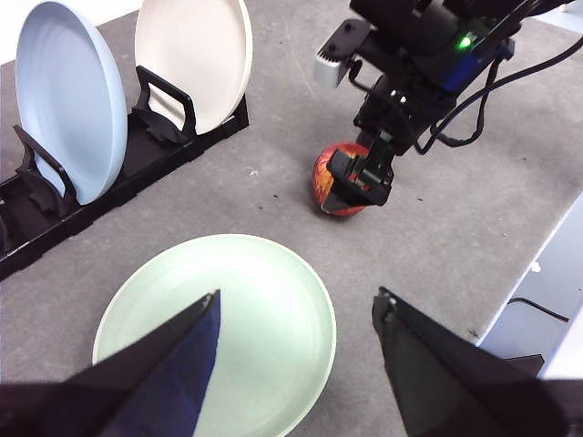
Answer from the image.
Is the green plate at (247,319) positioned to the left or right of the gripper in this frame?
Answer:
To center on the green plate at (247,319), the arm must translate left.
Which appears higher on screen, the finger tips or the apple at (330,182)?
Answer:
In the picture, the apple at (330,182) appears higher than the finger tips.
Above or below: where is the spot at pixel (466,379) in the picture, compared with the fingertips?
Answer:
In the picture, the spot at pixel (466,379) is below the fingertips.
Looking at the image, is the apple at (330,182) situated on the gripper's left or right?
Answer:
To center on the apple at (330,182), the arm must translate right.
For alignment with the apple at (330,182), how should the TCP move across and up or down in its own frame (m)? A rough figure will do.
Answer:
To line the gripper up with the apple at (330,182) in its own frame, it should move 0.03 metres to the right and 0.04 metres down.
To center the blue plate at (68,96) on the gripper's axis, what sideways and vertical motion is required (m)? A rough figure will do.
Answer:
The alignment correction needed for the blue plate at (68,96) in the end effector's frame is 0.25 metres to the left and 0.04 metres up.
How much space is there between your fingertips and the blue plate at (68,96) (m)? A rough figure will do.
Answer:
The straight-line distance between the gripper tips and the blue plate at (68,96) is 0.43 metres.
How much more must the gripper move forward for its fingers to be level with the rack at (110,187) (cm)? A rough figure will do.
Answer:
The remaining forward travel before the fingers are even with the rack at (110,187) is 29 centimetres.
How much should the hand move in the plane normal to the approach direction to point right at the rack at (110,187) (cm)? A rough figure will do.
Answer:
Aligning the claw with the rack at (110,187) in gripper coordinates takes 19 centimetres to the left and 5 centimetres down.
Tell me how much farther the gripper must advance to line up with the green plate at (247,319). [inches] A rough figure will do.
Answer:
Along where the gripper points, the separation between its tips and the green plate at (247,319) is 8 inches.
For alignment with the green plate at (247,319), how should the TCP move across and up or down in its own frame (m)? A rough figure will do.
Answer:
Aligning the claw with the green plate at (247,319) in the gripper's frame takes 0.05 metres to the left and 0.15 metres down.
